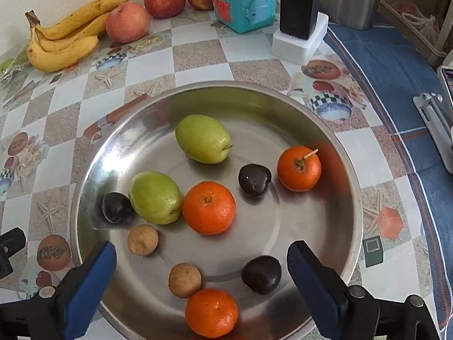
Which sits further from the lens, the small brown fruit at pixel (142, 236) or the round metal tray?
the round metal tray
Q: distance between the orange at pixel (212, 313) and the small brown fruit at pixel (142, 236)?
around 0.08 m
